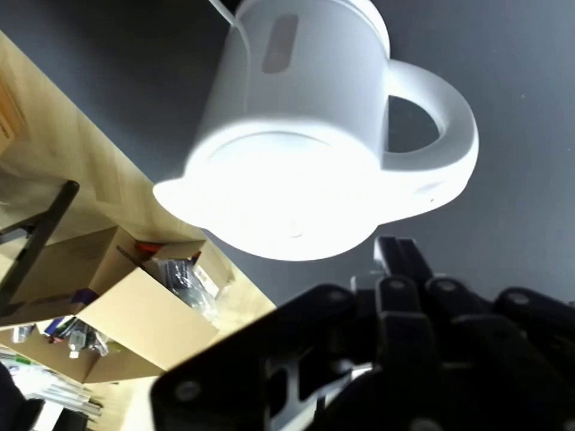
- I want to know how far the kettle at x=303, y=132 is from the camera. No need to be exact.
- 22 centimeters
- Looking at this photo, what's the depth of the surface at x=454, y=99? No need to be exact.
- 29 centimeters
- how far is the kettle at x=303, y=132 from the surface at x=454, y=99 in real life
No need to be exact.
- 13 centimeters
